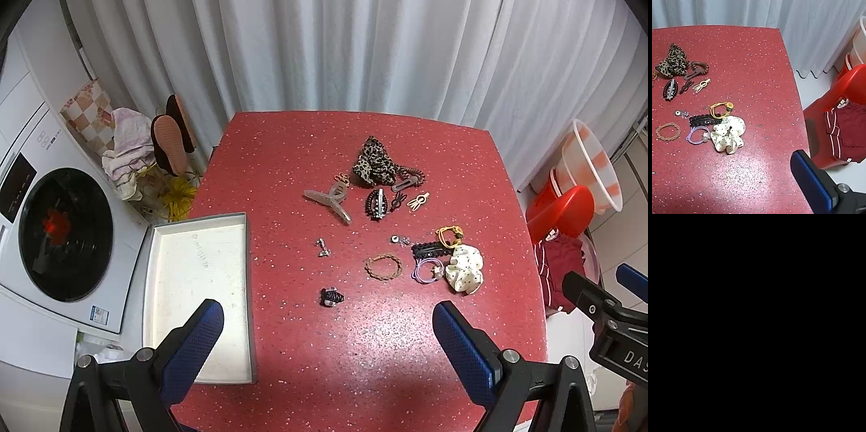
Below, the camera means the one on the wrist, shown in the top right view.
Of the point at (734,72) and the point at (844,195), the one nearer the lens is the point at (844,195).
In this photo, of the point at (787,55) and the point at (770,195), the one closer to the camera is the point at (770,195).
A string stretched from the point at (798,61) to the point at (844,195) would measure 113.1 centimeters.
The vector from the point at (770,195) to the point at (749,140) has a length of 14.2 centimeters.
